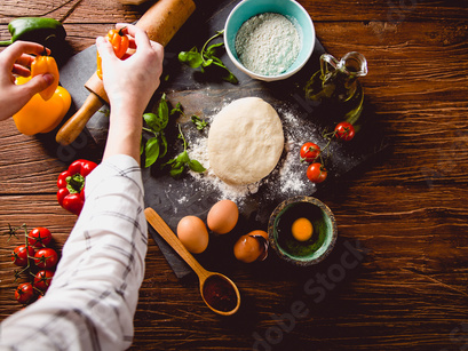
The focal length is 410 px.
Along whichever side is longest, how long is the wooden spoon at (195, 264) in inches? 8.1 inches
Give me the depth of the blue bowl at (271, 7). Give it in inches. 25.2 inches
Give me the width of the pizza dough ball at (245, 141), please. Give it in inches. 4.5 inches
The orange bell pepper at (42, 111) width in inches? 3.4 inches
depth of the orange bell pepper at (42, 111)
Give it in inches. 23.5 inches
